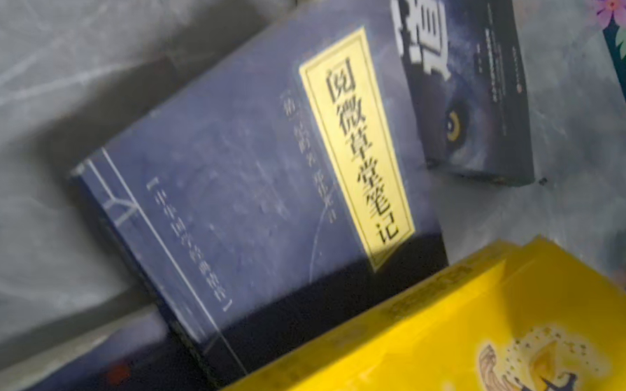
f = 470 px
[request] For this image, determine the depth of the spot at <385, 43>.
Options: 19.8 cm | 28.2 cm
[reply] 19.8 cm
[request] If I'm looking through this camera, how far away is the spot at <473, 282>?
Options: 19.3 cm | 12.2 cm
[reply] 19.3 cm
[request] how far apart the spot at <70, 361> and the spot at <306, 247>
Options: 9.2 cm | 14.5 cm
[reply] 9.2 cm
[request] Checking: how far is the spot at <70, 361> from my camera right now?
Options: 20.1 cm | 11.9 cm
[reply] 11.9 cm
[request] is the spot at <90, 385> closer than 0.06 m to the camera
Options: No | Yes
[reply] No
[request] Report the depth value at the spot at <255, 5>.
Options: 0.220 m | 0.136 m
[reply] 0.220 m
